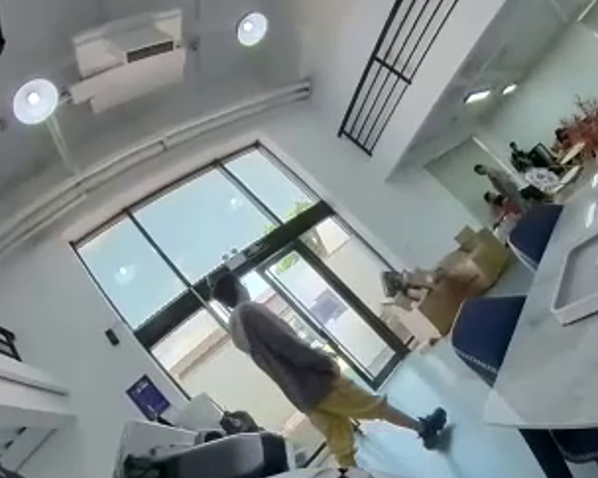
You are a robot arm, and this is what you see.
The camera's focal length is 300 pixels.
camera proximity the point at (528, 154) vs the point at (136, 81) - the point at (136, 81)
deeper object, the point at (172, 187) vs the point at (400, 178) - the point at (400, 178)
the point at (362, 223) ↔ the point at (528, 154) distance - 3.75 metres
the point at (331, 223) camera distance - 4.98 metres
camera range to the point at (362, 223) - 4.82 metres
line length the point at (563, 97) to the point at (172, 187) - 6.85 metres
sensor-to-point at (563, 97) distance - 4.17 metres
